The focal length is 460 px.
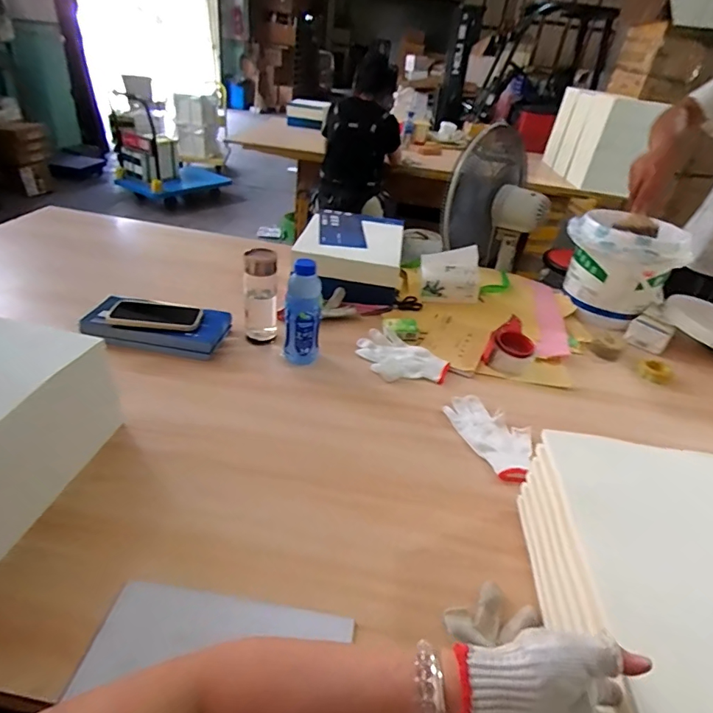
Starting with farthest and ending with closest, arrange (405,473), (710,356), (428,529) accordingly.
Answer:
(710,356)
(405,473)
(428,529)

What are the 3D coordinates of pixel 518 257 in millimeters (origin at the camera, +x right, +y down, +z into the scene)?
(935, -570, 2638)

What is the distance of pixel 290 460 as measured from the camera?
2.229 ft

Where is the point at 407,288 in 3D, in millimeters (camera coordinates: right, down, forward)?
(129, -172, 1158)

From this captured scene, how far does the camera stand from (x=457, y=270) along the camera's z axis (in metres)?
1.08

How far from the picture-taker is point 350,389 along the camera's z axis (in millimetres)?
847

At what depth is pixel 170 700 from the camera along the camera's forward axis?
0.949 ft

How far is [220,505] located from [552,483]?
0.42m

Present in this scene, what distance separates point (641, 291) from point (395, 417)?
73.2 cm

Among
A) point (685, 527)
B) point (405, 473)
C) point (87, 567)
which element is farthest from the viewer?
point (405, 473)

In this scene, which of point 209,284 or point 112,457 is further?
point 209,284

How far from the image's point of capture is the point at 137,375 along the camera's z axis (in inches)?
31.54

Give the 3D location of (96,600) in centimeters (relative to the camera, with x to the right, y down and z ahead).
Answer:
(-28.3, 26.6, 50.0)

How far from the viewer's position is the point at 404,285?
3.857 ft

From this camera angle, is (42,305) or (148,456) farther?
(42,305)

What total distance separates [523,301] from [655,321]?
30.6cm

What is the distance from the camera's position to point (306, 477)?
2.166 feet

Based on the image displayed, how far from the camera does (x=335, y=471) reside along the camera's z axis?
0.68 m

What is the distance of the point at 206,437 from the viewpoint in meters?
0.70

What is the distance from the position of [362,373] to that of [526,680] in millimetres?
632

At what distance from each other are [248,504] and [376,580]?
0.638ft

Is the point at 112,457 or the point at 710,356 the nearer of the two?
the point at 112,457

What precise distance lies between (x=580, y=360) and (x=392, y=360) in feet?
1.40
